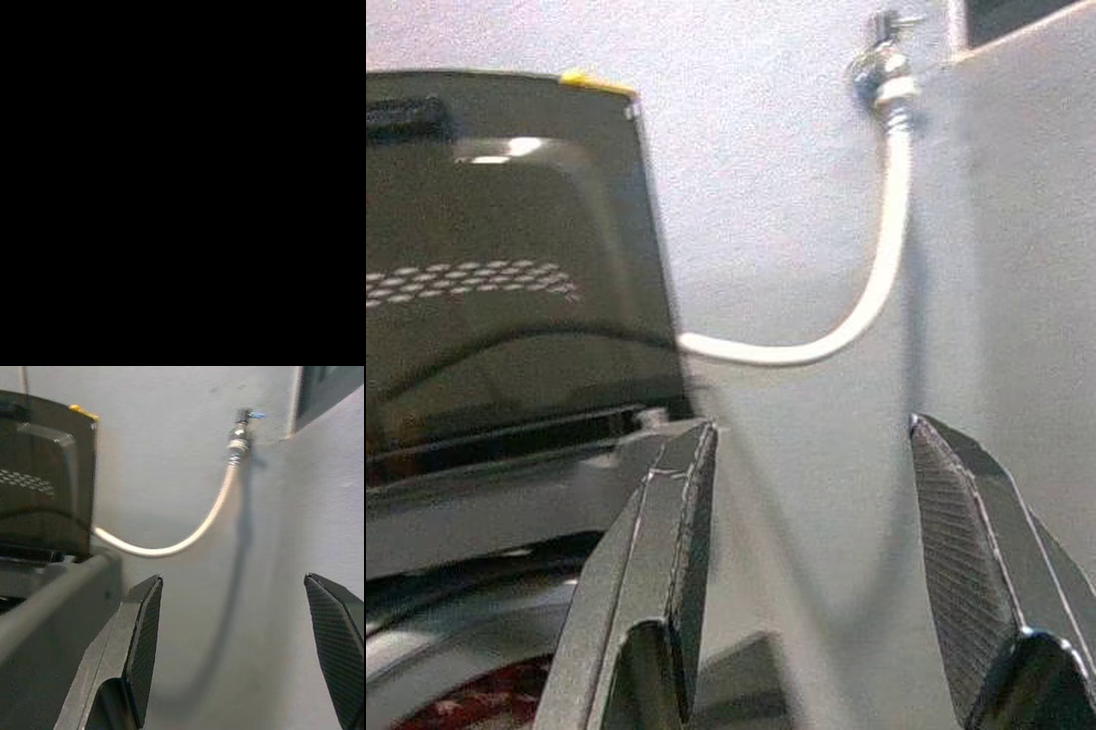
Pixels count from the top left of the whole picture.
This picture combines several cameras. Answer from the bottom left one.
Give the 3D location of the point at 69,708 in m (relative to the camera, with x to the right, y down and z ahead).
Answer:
(-0.022, 0.033, 0.063)

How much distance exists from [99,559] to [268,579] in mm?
347

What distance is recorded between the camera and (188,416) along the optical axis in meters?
0.603

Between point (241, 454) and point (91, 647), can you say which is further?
point (241, 454)

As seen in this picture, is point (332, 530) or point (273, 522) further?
point (273, 522)

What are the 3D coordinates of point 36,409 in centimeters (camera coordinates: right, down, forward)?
(-22.6, -21.5, 48.6)

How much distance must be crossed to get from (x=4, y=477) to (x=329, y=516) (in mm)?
539

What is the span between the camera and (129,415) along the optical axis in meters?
0.620

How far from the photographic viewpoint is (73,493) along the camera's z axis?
20.78 inches

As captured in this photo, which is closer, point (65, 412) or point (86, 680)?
point (86, 680)

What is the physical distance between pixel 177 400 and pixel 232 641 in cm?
51.9

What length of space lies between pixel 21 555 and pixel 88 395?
0.338 meters

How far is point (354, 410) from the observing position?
32.9cm

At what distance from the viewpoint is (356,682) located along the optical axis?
2.87 inches

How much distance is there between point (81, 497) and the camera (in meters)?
0.525

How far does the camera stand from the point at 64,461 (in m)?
0.518

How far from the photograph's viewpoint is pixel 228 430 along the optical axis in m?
0.596
